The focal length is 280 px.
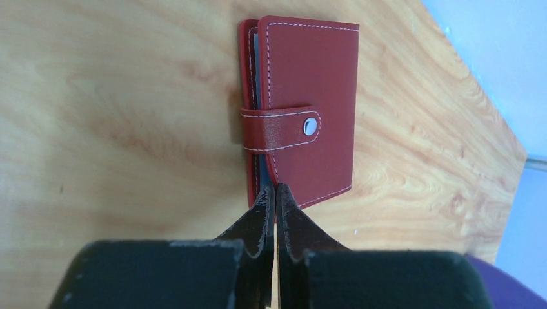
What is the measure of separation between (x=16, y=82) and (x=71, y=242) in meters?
0.062

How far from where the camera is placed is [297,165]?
0.154 metres

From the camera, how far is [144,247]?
33 millimetres

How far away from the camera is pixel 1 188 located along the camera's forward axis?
0.309ft

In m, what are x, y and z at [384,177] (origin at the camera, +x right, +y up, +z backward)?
(0.094, -0.019, -0.248)

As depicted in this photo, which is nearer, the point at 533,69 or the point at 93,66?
the point at 93,66

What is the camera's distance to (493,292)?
41.5cm

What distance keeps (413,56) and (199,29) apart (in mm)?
191

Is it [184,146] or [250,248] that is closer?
[250,248]

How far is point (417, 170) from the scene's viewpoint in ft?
0.938

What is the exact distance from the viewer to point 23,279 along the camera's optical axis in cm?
10.2

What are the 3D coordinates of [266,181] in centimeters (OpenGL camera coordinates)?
(-0.7, -1.3, -15.0)

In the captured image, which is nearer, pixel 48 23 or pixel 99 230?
pixel 48 23

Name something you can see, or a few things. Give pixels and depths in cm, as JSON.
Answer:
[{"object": "desk", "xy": [97, 96], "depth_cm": 10.6}]

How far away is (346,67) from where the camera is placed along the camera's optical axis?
163mm

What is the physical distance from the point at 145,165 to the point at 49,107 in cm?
3.9

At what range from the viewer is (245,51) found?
0.133m

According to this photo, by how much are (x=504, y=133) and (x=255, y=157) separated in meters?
0.506
